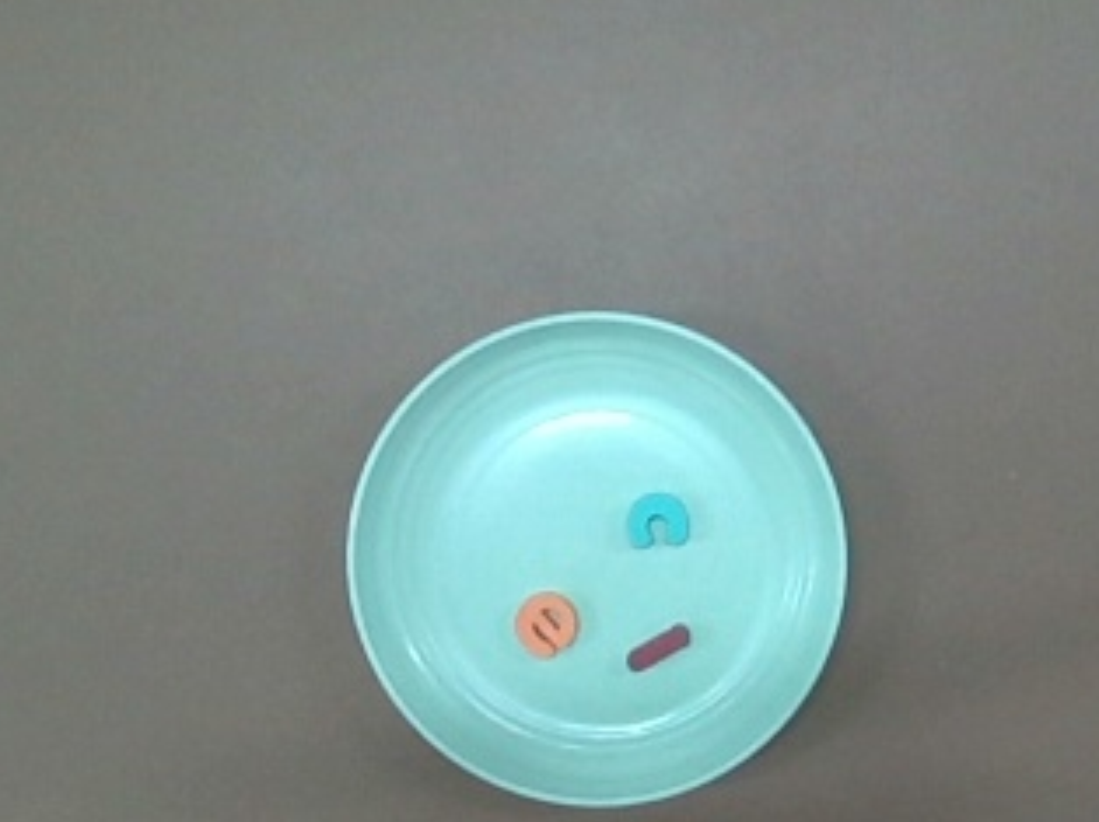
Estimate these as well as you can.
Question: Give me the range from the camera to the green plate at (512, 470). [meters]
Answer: 0.548 m

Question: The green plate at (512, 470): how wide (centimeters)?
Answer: 19.6 cm

